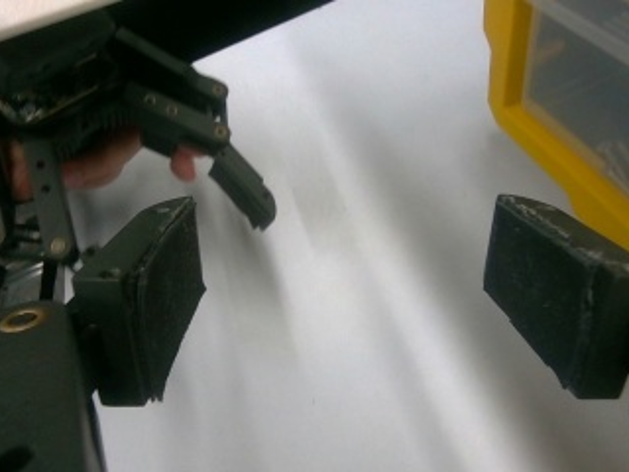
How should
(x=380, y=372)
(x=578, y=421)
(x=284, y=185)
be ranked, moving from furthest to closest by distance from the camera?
(x=284, y=185)
(x=380, y=372)
(x=578, y=421)

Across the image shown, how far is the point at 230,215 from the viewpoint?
0.273 meters

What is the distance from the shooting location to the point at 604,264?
72 millimetres

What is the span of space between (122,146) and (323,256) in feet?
0.388

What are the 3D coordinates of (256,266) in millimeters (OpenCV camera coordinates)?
(-33, 17, 246)

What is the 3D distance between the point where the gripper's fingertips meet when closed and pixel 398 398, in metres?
0.102

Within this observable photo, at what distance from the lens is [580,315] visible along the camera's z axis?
75 millimetres

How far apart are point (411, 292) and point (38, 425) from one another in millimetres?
182

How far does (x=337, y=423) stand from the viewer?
0.187m

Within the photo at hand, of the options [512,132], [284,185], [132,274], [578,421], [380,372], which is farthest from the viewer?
[284,185]

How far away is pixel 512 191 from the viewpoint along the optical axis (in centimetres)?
22.9

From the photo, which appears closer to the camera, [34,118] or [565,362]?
[565,362]

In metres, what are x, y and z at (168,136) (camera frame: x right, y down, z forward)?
(-0.066, -0.045, 0.192)

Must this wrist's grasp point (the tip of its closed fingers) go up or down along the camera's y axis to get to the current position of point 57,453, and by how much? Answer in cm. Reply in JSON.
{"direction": "down", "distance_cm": 1.7}

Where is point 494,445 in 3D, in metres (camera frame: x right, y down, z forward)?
(0.070, 0.082, 0.167)

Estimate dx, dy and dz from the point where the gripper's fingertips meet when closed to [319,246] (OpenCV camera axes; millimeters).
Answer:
(-6, 0, 129)

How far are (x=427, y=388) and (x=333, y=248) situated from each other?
0.291 ft

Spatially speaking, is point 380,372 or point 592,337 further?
point 380,372

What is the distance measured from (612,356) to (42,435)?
0.285 feet

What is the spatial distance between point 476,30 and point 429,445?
28.6cm

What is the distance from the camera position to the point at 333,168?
0.272 m

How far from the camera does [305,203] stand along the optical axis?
0.859 feet

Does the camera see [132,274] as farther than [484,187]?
No

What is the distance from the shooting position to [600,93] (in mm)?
176

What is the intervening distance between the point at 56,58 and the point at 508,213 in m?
0.171

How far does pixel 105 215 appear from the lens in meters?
0.304

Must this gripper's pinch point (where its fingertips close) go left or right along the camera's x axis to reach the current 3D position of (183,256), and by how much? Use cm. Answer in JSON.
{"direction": "left", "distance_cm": 3.6}
